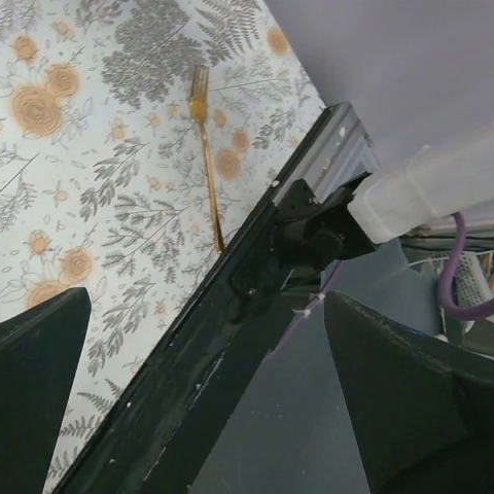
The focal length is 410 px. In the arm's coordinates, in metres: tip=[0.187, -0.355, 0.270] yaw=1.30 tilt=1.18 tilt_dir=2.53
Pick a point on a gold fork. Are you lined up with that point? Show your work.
Gold fork: pixel (200, 79)
Spot straight below the gripper: (24, 311)
Offset right in the image ≈ 0.166 m
Offset up in the image ≈ 0.272 m
Image right, in the arm's axes = (cos(yaw), sin(yaw)) = (cos(1.30), sin(1.30)) = (0.267, 0.964)
Image up, in the arm's axes = (-sin(yaw), cos(yaw)) = (-0.964, 0.267)
Move = offset right · image right + offset up · image up = 0.166 · (0.267, 0.964) + 0.272 · (-0.964, 0.267) = (-0.218, 0.233) m
Target = tip + move = (0.187, -0.355) + (-0.218, 0.233) = (-0.031, -0.122) m
Distance to move = √((-0.218)² + 0.233²) = 0.319 m
Lined up (within 0.02 m)? 0.319 ≥ 0.02, so no
